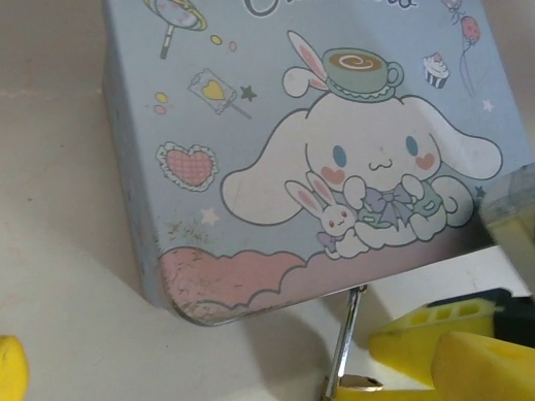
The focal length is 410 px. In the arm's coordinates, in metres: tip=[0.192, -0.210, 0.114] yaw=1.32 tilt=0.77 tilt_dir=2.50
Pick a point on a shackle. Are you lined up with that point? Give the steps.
Shackle: pixel (343, 355)
Spot straight below the gripper: (152, 333)
Gap right in the image ≈ 0.093 m
Gap up in the image ≈ -0.011 m
Image right, in the arm's axes = (cos(yaw), sin(yaw)) = (cos(1.32), sin(1.32)) = (0.248, 0.969)
Image up, in the arm's axes = (-sin(yaw), cos(yaw)) = (-0.969, 0.248)
Move = gap right × image right + gap up × image up = 0.093 × (0.248, 0.969) + (-0.011) × (-0.969, 0.248) = (0.034, 0.087) m
Target = tip + move = (0.192, -0.210) + (0.034, 0.087) = (0.226, -0.123) m
Distance to move = √(0.034² + 0.087²) = 0.093 m
Lined up (within 0.02 m)? 0.093 ≥ 0.02, so no
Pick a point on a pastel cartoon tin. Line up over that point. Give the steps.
Pastel cartoon tin: pixel (304, 134)
Spot straight below the gripper: (152, 333)
Gap right in the image ≈ 0.039 m
Gap up in the image ≈ 0.071 m
Image right, in the arm's axes = (cos(yaw), sin(yaw)) = (cos(1.32), sin(1.32)) = (0.248, 0.969)
Image up, in the arm's axes = (-sin(yaw), cos(yaw)) = (-0.969, 0.248)
Move = gap right × image right + gap up × image up = 0.039 × (0.248, 0.969) + 0.071 × (-0.969, 0.248) = (-0.059, 0.055) m
Target = tip + move = (0.192, -0.210) + (-0.059, 0.055) = (0.133, -0.155) m
Distance to move = √((-0.059)² + 0.055²) = 0.081 m
Lined up before the move (within 0.02 m)? 0.081 ≥ 0.02, so no
